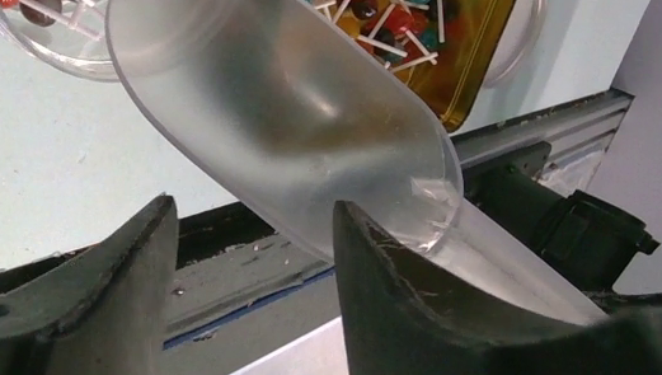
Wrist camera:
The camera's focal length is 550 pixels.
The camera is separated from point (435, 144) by 16.7 centimetres.
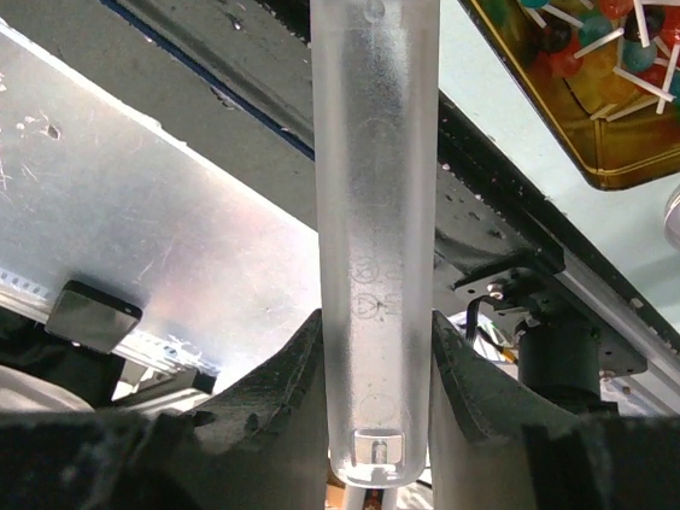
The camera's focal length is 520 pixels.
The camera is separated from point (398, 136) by 9.2 centimetres.
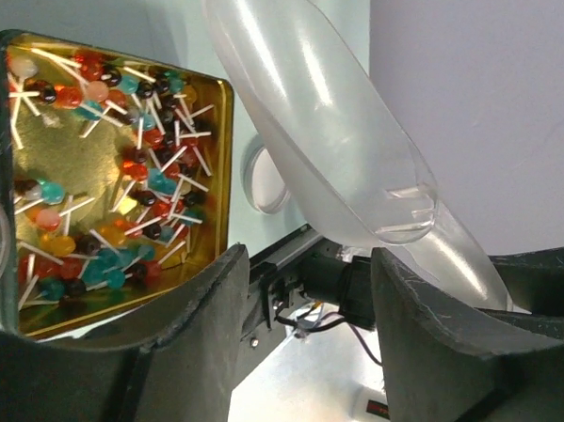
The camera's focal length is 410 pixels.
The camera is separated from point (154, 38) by 33.5 centimetres.
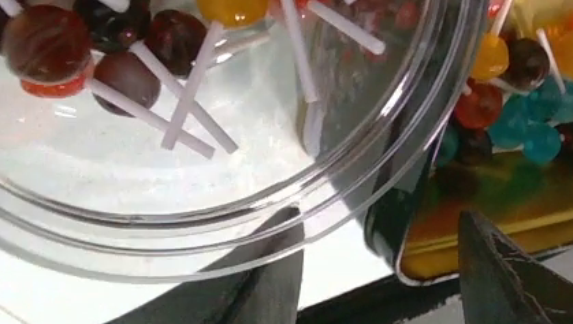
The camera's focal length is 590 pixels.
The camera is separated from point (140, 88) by 13.1 centimetres.
